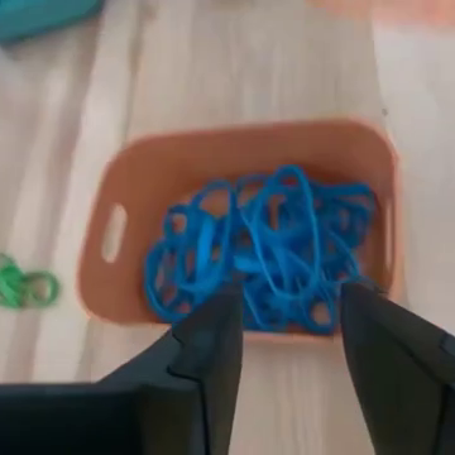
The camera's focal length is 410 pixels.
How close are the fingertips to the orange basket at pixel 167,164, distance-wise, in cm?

15.6cm from the fingertips.

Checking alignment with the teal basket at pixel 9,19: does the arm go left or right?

Confirmed: left.

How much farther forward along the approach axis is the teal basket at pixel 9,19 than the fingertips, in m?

0.329m or so.

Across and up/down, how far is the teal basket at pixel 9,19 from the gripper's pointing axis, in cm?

You'd move 24.1cm left and 10.6cm up.

